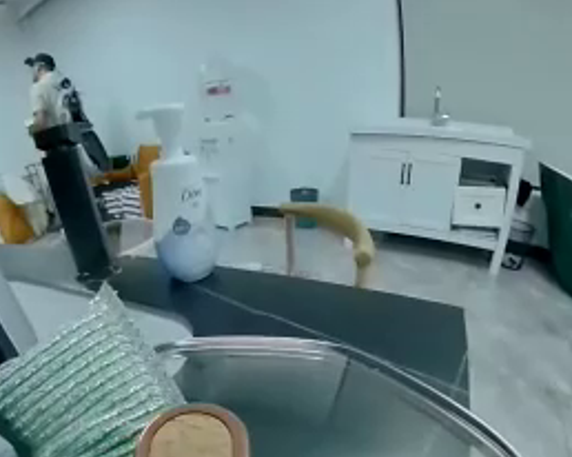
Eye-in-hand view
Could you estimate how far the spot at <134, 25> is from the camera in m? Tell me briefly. Roughly 2.92 meters.
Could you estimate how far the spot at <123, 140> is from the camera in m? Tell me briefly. Roughly 3.43 meters.
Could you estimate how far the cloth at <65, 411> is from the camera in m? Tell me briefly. Roughly 0.09 meters.
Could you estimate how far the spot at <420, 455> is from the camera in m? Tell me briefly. Roughly 0.16 meters.
